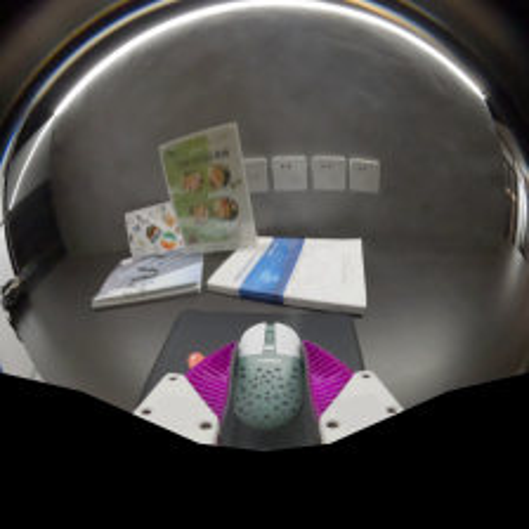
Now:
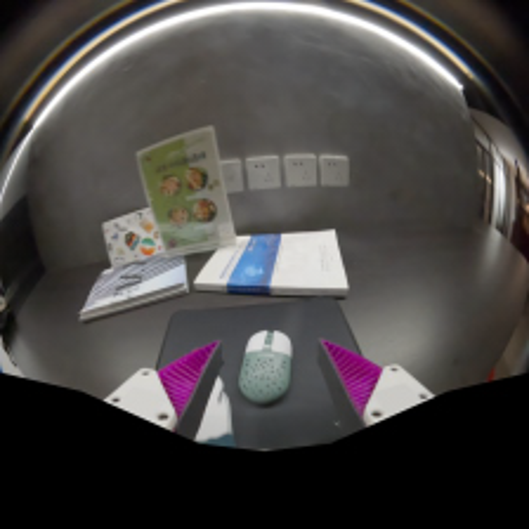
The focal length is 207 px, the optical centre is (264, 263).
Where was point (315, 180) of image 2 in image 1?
[343, 184]
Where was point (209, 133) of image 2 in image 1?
[232, 130]
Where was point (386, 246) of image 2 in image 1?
[413, 261]
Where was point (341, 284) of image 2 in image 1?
[359, 301]
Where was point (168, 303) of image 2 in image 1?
[179, 301]
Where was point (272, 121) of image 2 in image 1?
[300, 120]
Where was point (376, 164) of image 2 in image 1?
[408, 171]
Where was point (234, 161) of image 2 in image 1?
[260, 160]
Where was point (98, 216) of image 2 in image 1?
[121, 206]
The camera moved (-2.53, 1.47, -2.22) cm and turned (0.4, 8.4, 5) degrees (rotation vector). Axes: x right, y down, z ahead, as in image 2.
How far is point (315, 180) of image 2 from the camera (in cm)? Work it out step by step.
Same point in image 1: (343, 184)
Lens distortion: too large to triangulate
Estimated depth ≈ 54.1 cm
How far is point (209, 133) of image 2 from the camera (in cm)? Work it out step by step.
Same point in image 1: (232, 130)
Lens distortion: too large to triangulate
Estimated depth ≈ 39.1 cm
